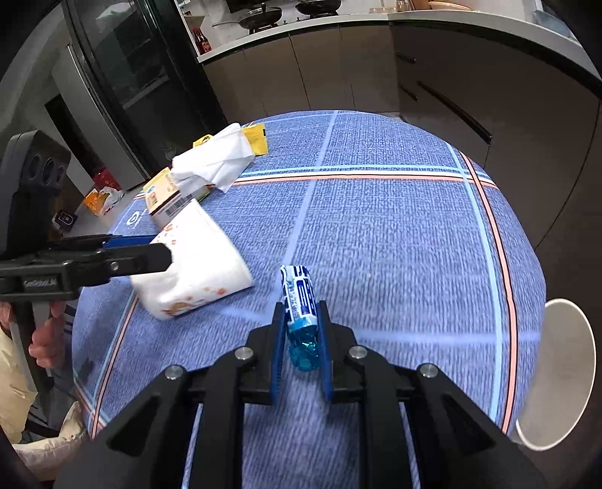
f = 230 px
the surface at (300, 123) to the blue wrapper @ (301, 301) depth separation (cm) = 20.1
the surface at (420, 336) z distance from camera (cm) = 11.8
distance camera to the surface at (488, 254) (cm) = 13.1
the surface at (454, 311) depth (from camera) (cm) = 11.9
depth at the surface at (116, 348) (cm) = 15.9
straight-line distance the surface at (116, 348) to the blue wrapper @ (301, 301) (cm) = 20.3
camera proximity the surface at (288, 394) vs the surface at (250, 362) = surface at (250, 362)
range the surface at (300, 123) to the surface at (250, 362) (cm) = 33.1
